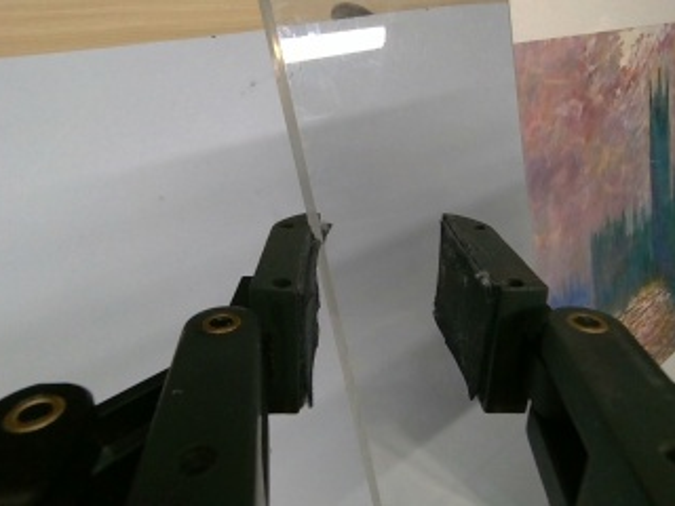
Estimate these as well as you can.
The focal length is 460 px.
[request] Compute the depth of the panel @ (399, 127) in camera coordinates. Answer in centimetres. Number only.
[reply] 11.9
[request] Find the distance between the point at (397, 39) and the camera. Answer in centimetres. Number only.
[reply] 11.4
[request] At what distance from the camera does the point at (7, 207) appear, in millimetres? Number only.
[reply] 223
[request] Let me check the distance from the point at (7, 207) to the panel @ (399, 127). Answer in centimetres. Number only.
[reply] 20.5
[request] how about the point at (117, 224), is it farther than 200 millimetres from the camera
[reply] yes
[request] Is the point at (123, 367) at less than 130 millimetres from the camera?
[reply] no
